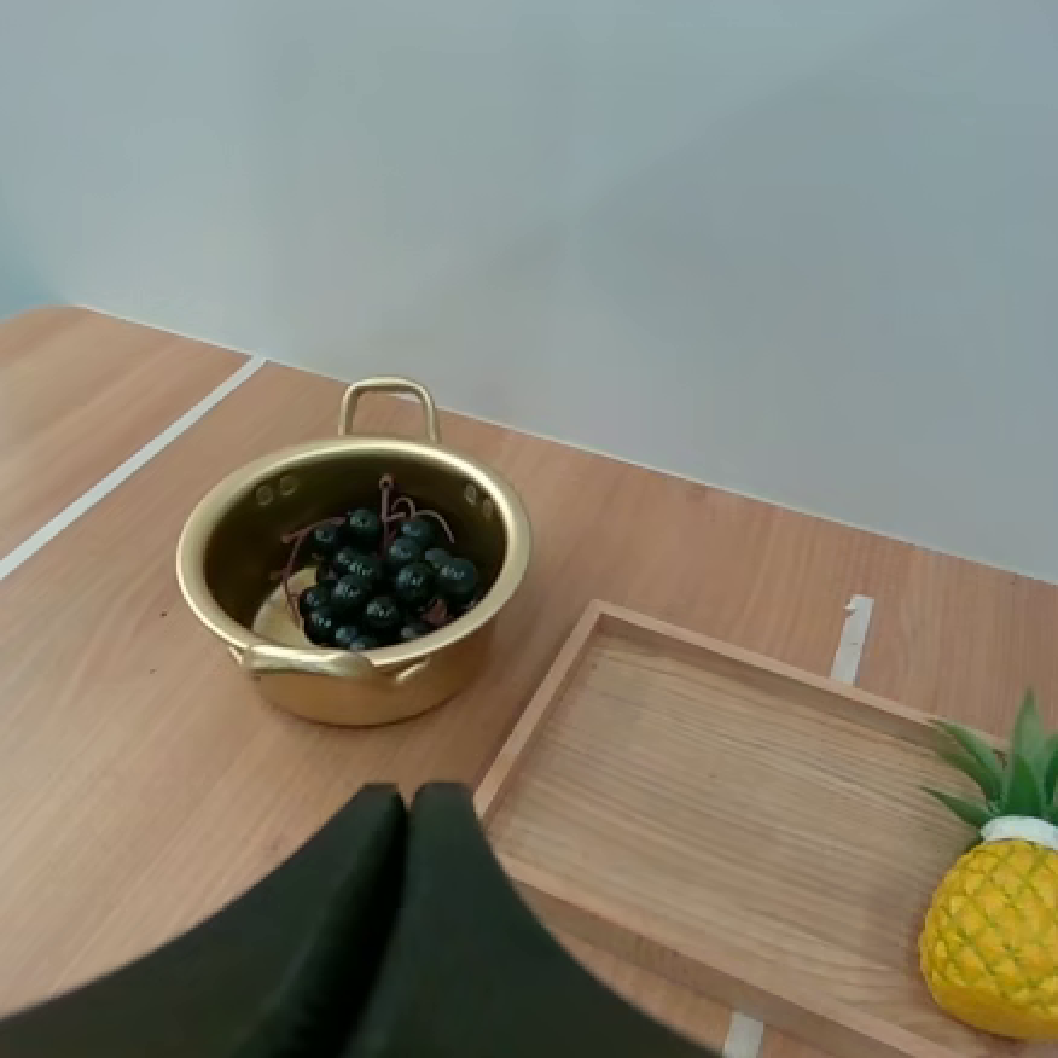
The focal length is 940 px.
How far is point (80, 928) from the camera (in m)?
0.38
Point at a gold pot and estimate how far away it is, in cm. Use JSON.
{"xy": [230, 561], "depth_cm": 47.8}
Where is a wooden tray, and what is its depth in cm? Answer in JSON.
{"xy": [701, 807], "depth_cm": 41.5}
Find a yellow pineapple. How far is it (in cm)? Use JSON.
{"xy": [1013, 921], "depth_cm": 31.9}
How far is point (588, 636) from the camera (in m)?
0.47
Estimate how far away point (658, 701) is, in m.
0.46
